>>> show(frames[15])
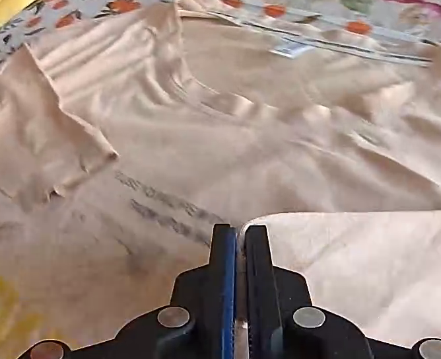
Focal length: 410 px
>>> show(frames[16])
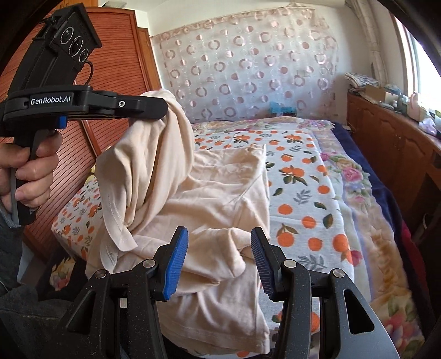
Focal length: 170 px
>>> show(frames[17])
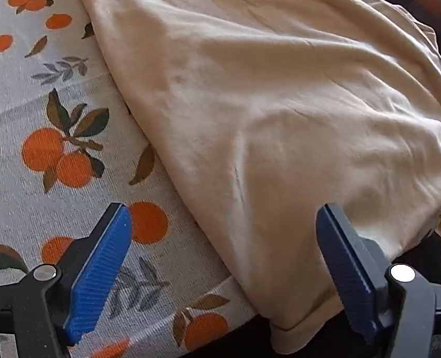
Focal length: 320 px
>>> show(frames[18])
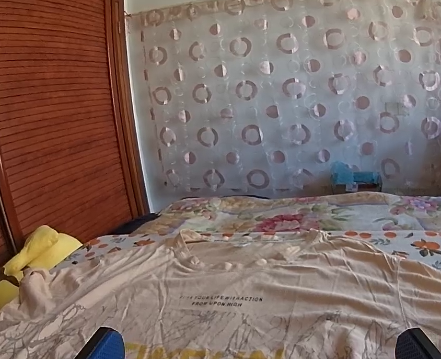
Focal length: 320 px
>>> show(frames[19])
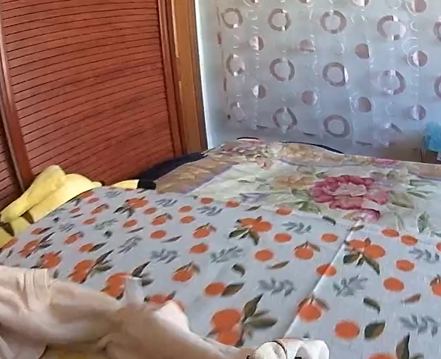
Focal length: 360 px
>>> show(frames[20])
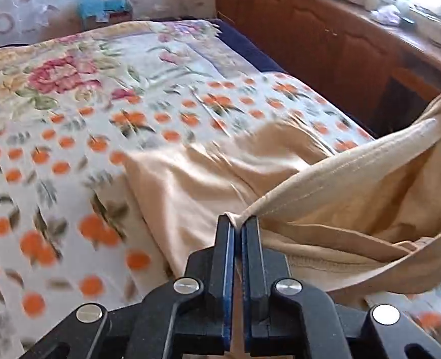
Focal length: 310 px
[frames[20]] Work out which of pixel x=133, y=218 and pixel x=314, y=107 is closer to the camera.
Pixel x=133, y=218.
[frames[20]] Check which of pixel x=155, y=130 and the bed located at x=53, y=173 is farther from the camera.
Pixel x=155, y=130.
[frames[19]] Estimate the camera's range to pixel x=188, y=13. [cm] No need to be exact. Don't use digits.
Two hundred twenty centimetres.
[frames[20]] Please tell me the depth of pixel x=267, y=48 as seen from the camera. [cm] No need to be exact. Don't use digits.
One hundred eighty-three centimetres.
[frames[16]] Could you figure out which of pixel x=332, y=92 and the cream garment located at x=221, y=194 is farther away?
Pixel x=332, y=92.
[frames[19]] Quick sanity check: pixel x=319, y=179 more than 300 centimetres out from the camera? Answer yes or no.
No.
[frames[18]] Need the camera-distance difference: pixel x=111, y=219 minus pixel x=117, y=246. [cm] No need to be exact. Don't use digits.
Seventy-eight centimetres.
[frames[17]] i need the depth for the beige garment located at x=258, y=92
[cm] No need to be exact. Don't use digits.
Seventeen centimetres.
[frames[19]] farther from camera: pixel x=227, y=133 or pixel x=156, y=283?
Pixel x=227, y=133.
